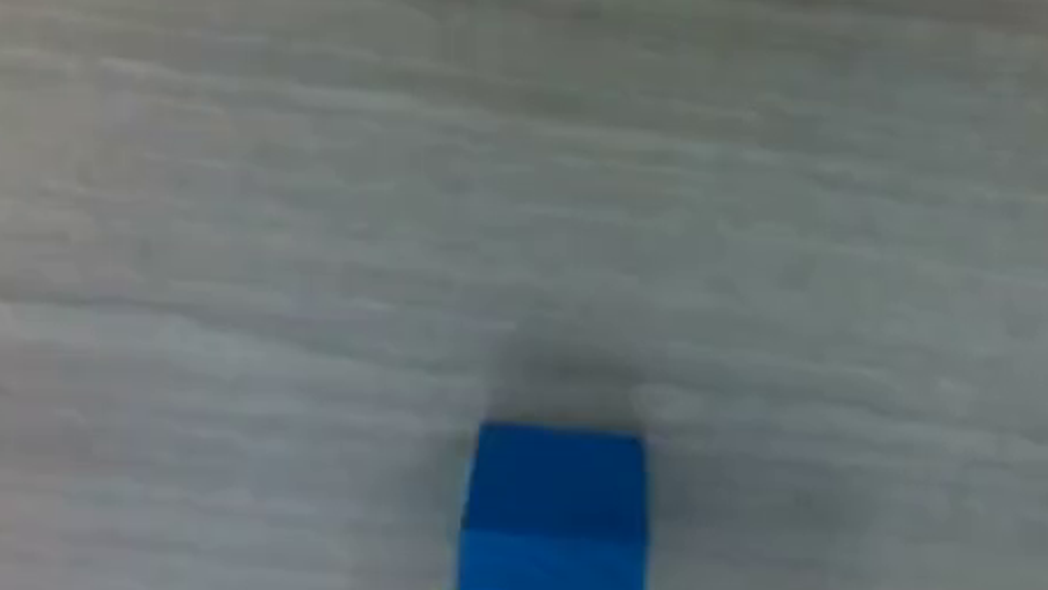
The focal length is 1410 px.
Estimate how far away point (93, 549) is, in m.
0.22
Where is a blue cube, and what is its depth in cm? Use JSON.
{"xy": [554, 542], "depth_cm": 18.6}
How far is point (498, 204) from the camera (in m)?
0.20
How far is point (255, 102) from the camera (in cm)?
19.4
